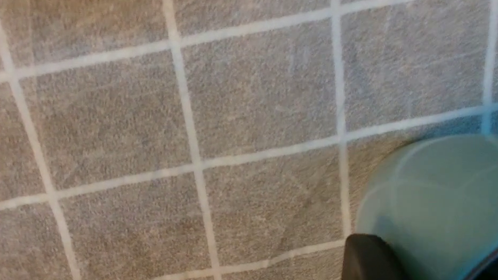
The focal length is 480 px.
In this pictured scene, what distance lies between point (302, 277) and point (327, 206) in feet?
0.096

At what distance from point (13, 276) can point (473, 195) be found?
143mm

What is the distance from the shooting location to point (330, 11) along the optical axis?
0.146m

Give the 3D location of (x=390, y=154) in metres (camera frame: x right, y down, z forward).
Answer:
(0.047, 0.005, 0.165)

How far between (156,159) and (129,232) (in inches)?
1.12

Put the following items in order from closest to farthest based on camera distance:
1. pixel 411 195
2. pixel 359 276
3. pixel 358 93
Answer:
1. pixel 359 276
2. pixel 411 195
3. pixel 358 93

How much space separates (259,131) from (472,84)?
70 mm

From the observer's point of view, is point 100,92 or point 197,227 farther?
point 197,227

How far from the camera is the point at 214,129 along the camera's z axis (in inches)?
6.05

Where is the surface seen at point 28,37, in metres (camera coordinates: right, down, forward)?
(-0.063, -0.029, 0.135)

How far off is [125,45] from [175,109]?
2.5 centimetres

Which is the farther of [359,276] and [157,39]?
[157,39]

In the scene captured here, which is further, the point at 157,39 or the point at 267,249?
the point at 267,249

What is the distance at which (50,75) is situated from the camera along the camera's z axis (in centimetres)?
13.9

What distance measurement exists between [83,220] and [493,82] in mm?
141

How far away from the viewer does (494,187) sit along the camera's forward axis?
112 mm

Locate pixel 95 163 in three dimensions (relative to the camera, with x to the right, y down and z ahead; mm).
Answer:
(-49, 7, 151)

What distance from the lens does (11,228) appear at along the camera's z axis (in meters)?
0.154

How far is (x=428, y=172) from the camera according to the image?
0.132 m

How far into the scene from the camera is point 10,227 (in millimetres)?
154

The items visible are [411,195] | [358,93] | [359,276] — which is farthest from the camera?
[358,93]

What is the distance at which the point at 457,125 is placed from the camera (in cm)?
16.5

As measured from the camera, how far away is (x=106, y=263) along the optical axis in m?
0.163
